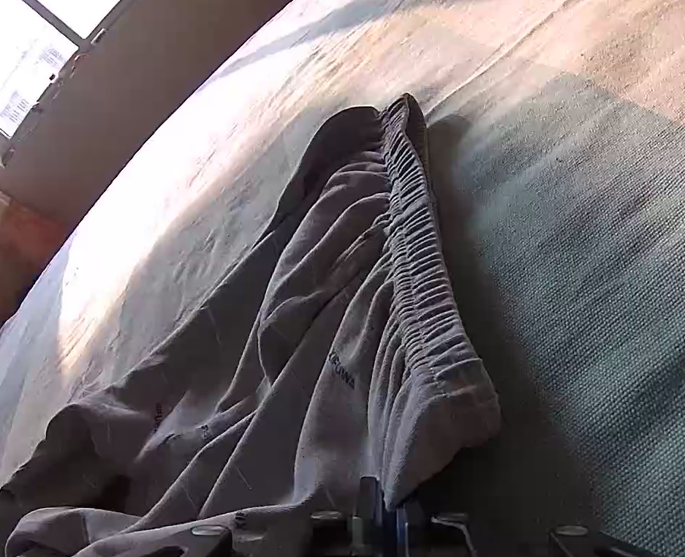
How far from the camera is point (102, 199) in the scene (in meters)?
1.360

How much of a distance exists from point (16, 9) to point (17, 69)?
322mm

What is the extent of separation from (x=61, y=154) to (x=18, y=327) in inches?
57.40

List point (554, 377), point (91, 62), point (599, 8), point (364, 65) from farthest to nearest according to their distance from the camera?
point (91, 62)
point (364, 65)
point (599, 8)
point (554, 377)

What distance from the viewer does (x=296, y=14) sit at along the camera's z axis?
1108 millimetres

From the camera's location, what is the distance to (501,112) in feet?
0.896

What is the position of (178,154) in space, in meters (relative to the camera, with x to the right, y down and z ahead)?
(-0.276, -0.214, 0.872)

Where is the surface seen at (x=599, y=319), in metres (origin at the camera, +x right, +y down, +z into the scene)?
(0.080, 0.011, 0.157)

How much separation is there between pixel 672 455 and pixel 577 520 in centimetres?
3.1

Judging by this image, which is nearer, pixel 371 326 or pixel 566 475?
pixel 566 475

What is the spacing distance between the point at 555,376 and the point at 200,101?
44.62 inches

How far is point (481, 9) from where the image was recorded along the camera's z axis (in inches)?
15.56

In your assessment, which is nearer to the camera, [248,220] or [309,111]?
[248,220]

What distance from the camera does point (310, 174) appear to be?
0.309 m

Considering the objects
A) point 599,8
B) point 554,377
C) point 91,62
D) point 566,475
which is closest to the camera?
point 566,475

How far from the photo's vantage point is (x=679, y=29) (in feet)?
0.695

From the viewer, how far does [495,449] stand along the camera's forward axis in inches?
5.98

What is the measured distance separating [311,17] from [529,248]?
2.793 ft

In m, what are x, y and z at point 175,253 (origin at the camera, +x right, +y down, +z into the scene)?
(-0.162, -0.027, 0.513)

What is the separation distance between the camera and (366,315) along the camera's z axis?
0.190 metres

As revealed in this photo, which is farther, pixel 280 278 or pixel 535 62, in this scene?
pixel 535 62

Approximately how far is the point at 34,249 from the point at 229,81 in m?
1.935

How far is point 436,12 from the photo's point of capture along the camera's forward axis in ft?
1.486
